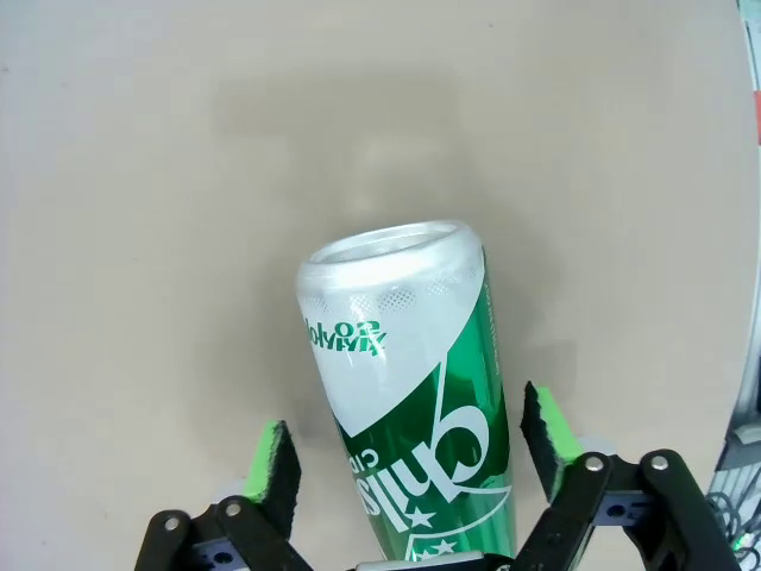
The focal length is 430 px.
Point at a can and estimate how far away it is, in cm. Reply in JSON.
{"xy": [410, 416], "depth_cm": 10.1}
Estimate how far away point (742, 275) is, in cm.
16.1
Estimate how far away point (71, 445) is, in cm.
15.2
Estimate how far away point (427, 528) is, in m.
0.111
